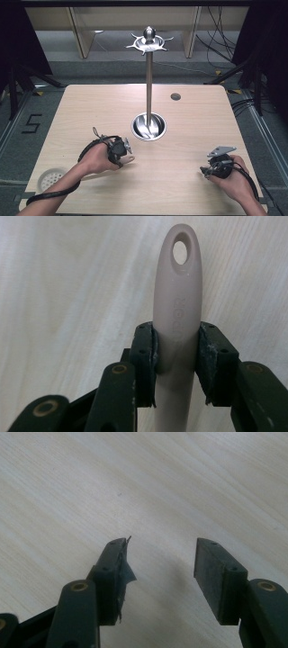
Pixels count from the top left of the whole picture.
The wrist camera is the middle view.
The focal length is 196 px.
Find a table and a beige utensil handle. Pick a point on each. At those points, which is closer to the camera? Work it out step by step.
Table: pixel (36, 306), depth ≈ 14.0 cm
Beige utensil handle: pixel (177, 292), depth ≈ 8.6 cm
Comparison: 8.6 < 14.0
Answer: beige utensil handle
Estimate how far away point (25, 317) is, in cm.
14.2
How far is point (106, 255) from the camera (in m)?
0.13
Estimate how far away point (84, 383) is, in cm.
14.2
